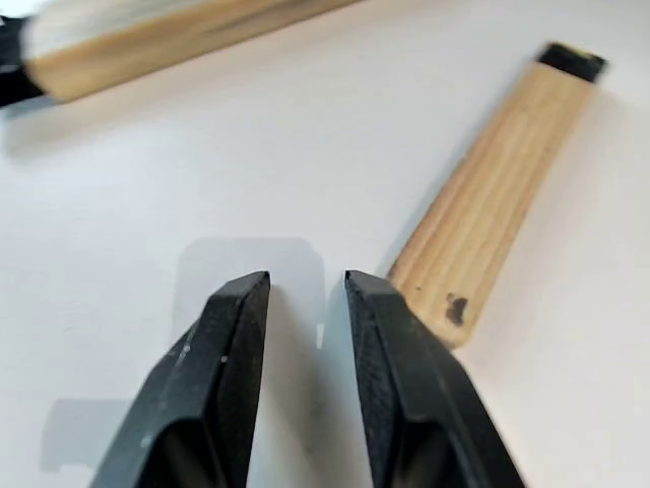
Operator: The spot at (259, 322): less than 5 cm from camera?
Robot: no
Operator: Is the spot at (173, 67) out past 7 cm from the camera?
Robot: yes
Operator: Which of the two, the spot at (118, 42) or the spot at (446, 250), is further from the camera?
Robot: the spot at (118, 42)
